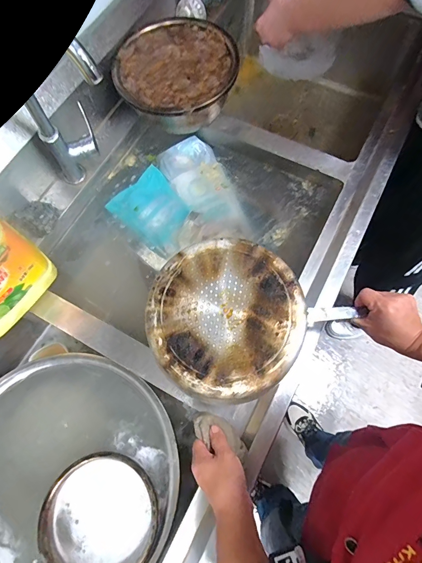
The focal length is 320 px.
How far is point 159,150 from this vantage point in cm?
83.1

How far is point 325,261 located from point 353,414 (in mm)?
943

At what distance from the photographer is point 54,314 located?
24.85 inches

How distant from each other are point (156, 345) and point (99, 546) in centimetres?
48.3

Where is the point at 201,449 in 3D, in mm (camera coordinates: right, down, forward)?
(-14, 242, 463)

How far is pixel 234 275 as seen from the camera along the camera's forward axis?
1.351 feet

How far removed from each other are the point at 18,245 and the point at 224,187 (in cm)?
46.9

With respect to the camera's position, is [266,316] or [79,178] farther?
[79,178]

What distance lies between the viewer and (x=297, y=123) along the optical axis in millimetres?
1069

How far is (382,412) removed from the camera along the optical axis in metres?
1.318

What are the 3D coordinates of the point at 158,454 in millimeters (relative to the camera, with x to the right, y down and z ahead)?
(-103, 341, 633)

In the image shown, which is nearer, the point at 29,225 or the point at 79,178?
the point at 29,225

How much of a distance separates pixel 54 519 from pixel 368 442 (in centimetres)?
58.2

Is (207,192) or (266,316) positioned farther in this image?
(207,192)

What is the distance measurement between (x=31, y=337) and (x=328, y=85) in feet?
3.968

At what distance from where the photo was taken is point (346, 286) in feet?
4.737

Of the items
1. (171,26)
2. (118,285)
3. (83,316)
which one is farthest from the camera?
(118,285)

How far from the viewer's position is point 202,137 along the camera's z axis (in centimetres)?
83.7

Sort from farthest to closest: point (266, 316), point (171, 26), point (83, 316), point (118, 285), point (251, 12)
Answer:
point (251, 12) > point (118, 285) > point (171, 26) > point (83, 316) > point (266, 316)

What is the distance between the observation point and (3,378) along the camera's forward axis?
724mm

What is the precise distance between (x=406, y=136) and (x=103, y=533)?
3.354 feet

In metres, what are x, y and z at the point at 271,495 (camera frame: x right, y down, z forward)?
(0.211, 0.741, 1.113)

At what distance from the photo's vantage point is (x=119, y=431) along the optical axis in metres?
0.647
